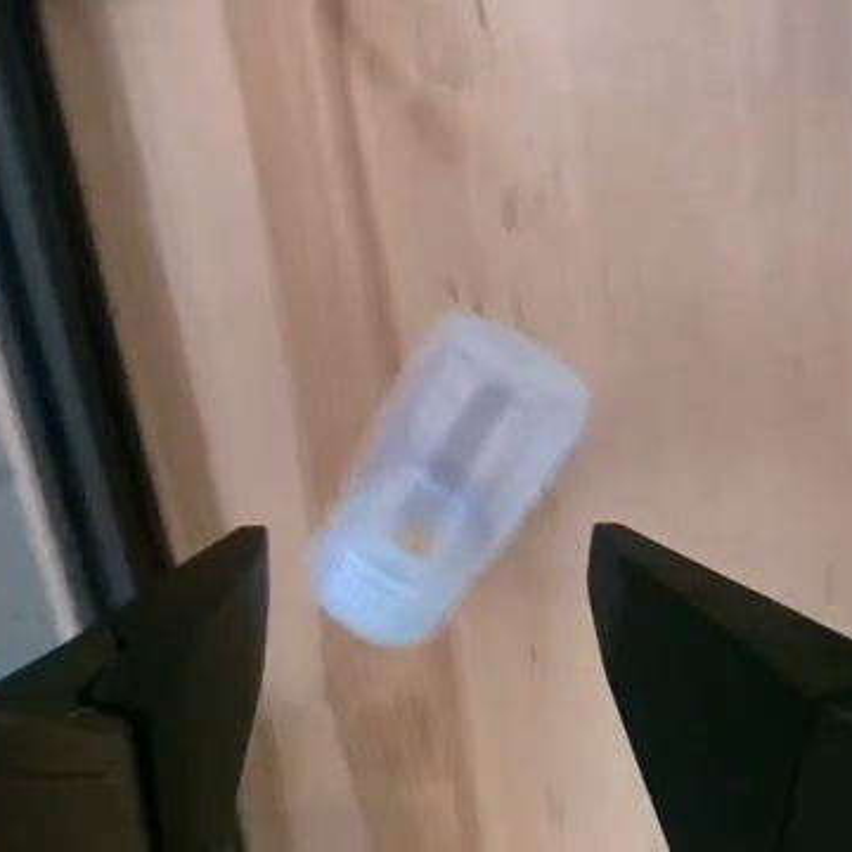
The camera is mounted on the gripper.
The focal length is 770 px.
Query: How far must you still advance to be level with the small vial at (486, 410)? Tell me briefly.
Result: Around 6.0 centimeters to go.
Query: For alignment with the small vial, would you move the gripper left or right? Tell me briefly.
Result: I'm going with right.
